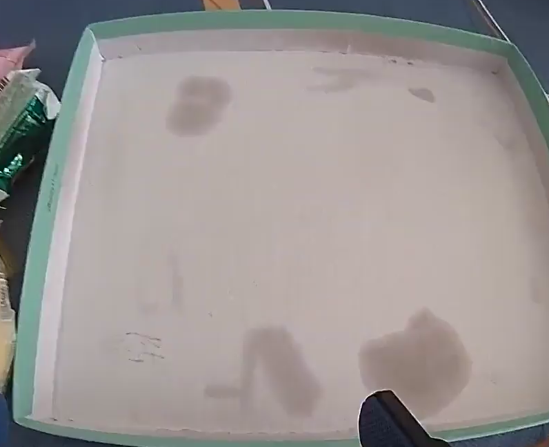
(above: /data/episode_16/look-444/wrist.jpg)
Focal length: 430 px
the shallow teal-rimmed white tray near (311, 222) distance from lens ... 21 cm
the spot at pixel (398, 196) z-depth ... 22 cm
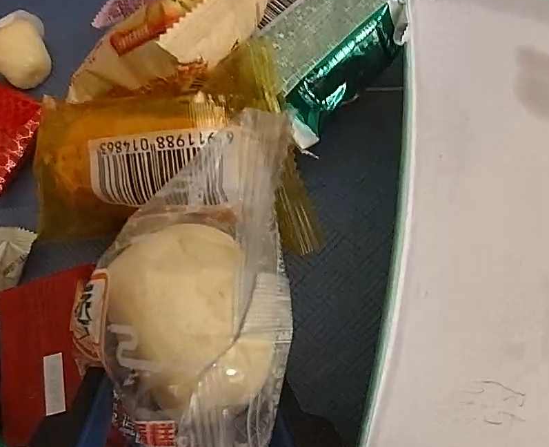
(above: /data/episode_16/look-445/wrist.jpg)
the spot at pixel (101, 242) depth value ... 16 cm
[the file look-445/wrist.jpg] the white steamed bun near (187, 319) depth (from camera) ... 9 cm
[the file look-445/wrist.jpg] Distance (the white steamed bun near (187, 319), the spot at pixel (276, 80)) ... 9 cm
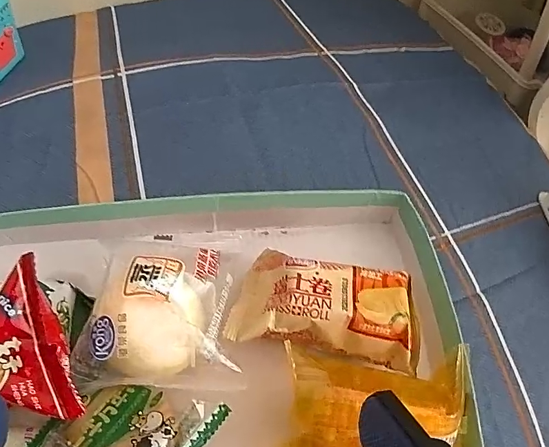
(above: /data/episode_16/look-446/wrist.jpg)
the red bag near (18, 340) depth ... 15 cm
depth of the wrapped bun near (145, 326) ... 18 cm
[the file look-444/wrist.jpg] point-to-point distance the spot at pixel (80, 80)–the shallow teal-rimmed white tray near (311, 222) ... 15 cm
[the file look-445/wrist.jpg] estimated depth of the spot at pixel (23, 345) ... 12 cm
